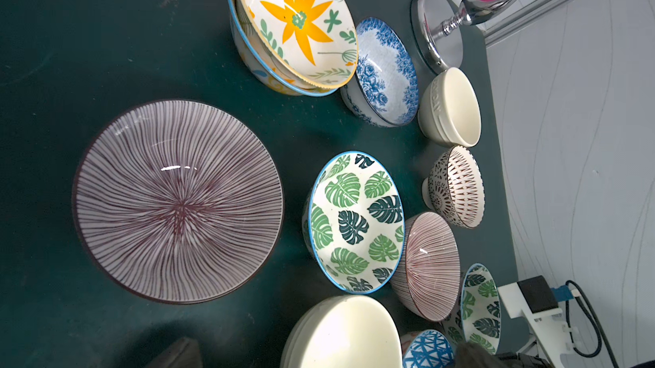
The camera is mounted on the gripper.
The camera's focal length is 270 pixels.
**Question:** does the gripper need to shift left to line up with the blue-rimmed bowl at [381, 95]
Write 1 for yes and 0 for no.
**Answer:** 0

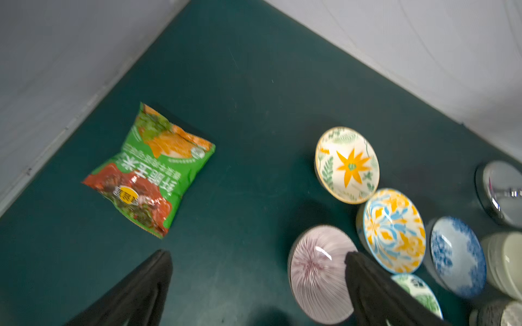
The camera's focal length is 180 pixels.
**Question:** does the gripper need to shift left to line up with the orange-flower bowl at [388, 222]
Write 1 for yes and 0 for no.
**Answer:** 0

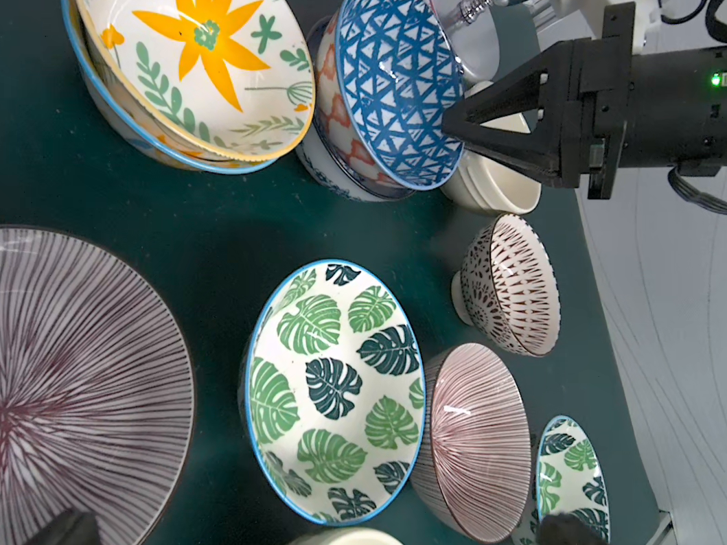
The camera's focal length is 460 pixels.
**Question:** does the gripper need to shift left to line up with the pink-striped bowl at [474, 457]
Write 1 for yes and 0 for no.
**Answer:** 0

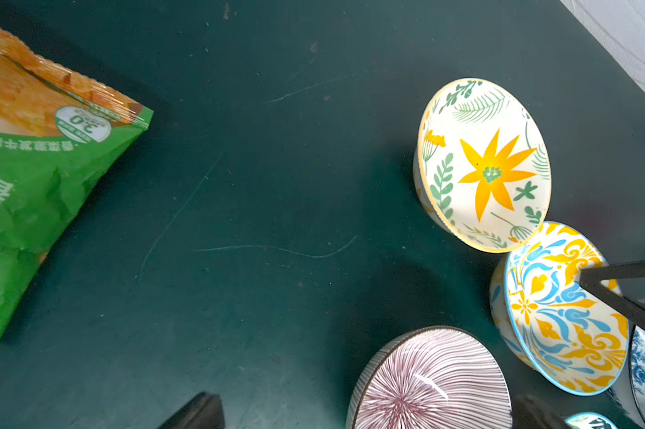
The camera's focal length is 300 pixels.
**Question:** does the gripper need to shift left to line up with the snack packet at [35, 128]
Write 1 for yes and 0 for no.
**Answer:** 1

